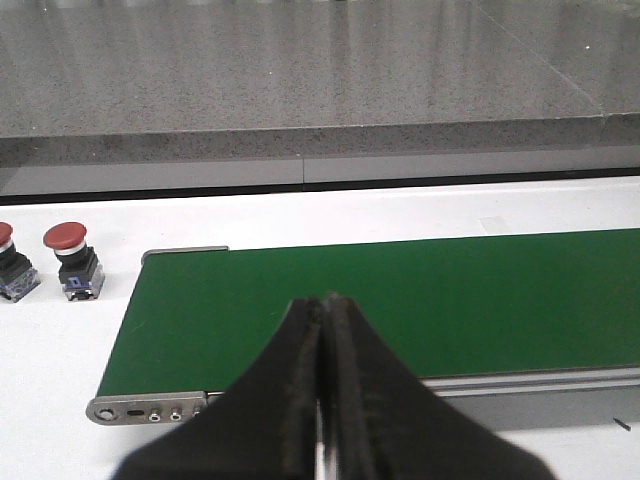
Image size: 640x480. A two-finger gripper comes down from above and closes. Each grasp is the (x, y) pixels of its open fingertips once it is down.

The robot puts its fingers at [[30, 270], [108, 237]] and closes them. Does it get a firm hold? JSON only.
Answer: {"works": true}

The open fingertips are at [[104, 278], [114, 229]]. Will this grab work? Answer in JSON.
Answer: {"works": false, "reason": "slips"}

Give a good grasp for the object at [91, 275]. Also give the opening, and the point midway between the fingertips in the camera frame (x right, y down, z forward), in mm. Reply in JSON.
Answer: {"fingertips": [[41, 268], [105, 245]], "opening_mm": 60, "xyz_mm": [-246, 39, 493]}

